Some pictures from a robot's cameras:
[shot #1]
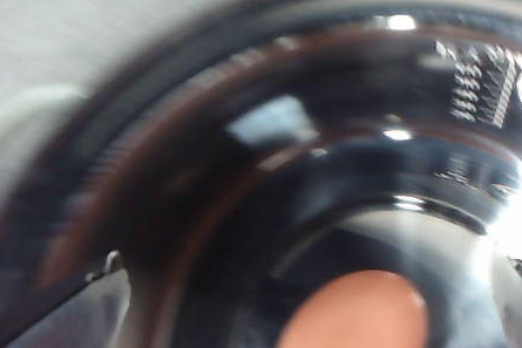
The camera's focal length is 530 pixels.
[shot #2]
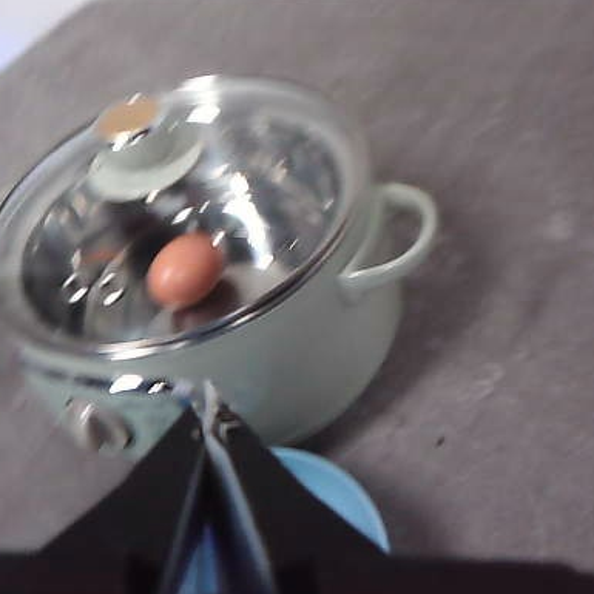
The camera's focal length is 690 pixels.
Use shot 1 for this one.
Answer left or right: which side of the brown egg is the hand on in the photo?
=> left
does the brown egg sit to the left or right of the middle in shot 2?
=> left
